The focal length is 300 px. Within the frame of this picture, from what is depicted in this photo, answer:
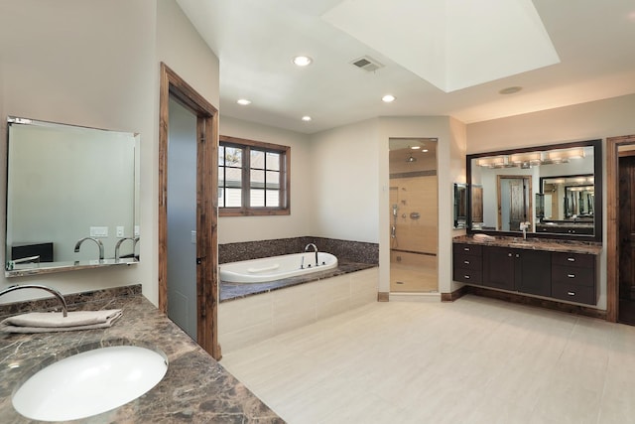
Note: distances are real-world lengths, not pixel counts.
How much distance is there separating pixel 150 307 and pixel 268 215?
3.22m

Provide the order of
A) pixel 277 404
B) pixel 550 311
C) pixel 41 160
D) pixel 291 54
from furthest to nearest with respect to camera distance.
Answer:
pixel 550 311 > pixel 291 54 > pixel 277 404 > pixel 41 160

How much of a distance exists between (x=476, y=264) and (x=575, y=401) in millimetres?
2206

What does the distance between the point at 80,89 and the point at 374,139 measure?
356 centimetres

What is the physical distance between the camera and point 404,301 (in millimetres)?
4211

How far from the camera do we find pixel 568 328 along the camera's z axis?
3291 millimetres

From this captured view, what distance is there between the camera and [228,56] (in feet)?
8.32

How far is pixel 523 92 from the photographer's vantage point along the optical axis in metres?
3.35

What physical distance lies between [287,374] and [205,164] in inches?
73.5

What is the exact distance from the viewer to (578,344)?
2.91 m

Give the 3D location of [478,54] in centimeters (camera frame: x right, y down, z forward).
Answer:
(164, -160, 300)

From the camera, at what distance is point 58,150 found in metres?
1.34

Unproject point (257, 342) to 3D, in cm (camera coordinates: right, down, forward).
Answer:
(-59, 128, 292)

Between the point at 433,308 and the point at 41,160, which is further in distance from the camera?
the point at 433,308

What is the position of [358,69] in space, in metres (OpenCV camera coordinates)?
(0.39, -1.35, 2.79)

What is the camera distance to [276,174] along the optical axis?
15.9ft

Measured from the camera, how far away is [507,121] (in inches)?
168

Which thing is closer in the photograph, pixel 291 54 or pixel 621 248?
pixel 291 54

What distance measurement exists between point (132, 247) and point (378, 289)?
3.40m

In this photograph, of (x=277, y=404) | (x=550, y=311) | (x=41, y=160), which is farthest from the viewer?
(x=550, y=311)

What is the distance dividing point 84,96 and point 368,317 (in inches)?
133

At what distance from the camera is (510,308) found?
3.94 meters

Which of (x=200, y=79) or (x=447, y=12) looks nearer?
(x=200, y=79)
